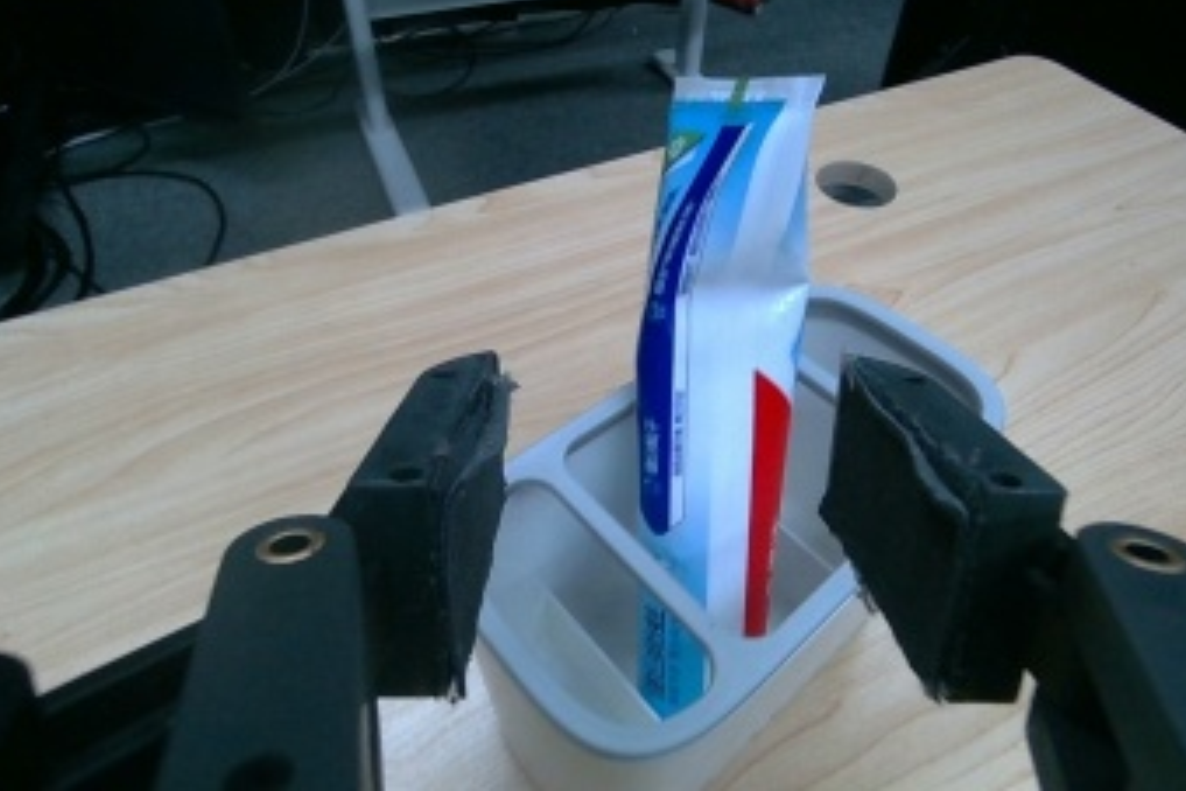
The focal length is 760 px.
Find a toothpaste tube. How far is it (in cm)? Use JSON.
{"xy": [725, 292], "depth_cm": 18.6}
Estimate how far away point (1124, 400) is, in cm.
35.7
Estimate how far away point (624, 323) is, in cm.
38.4
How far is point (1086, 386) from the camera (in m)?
0.362
